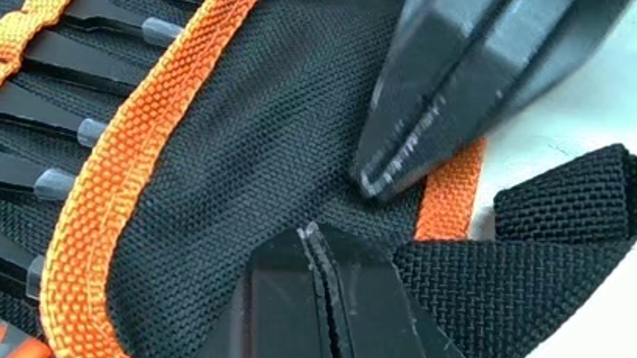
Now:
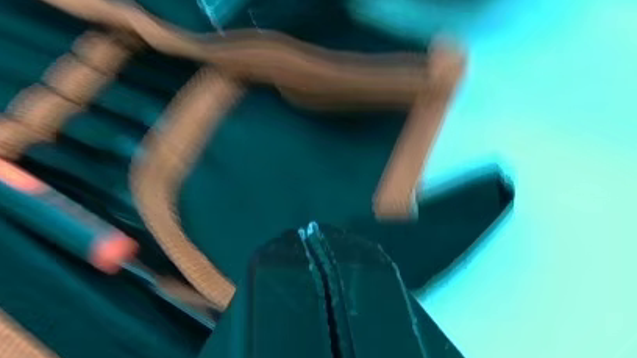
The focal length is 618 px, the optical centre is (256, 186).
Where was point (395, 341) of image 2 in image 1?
on the gripper
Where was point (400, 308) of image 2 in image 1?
on the gripper
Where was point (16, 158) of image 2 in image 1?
out of view
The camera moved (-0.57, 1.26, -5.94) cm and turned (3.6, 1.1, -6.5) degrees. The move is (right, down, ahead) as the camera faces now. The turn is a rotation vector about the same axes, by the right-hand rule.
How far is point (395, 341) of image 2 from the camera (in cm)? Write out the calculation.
Match in image 1: it moves with the camera, so can't triangulate
Depth by eye ≈ 6.6 cm
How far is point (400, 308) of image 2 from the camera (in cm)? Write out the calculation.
Match in image 1: it moves with the camera, so can't triangulate
Depth by eye ≈ 7.0 cm
